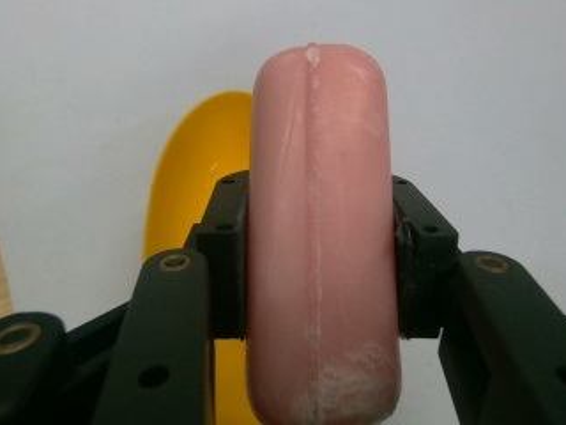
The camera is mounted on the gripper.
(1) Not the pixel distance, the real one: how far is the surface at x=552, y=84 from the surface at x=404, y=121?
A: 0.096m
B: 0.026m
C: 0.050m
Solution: A
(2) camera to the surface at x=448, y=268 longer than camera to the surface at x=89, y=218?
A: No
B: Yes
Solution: A
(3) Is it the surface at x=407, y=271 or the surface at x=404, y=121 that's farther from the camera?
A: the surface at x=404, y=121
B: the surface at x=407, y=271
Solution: A
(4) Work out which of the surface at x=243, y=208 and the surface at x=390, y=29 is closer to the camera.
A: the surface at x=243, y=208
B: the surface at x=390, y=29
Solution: A
